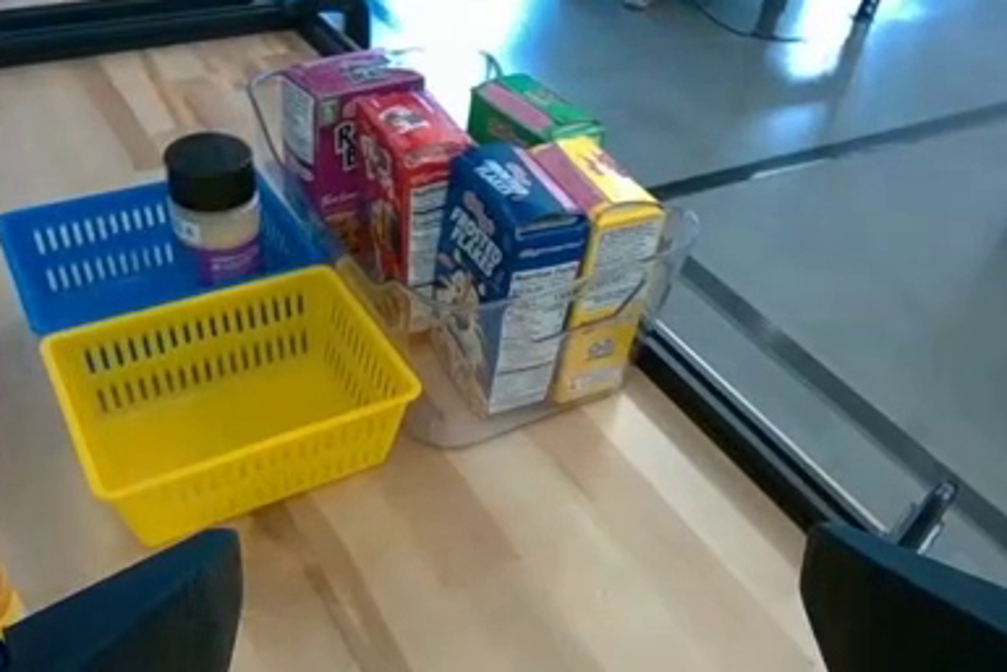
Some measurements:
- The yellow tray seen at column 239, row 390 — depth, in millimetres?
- 468 mm
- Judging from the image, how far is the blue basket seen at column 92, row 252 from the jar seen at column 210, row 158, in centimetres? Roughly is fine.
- 12 cm
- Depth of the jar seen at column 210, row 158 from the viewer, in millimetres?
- 424 mm
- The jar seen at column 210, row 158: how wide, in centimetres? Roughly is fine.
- 4 cm
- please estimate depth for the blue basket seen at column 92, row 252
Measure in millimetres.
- 501 mm
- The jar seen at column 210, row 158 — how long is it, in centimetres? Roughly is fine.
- 7 cm
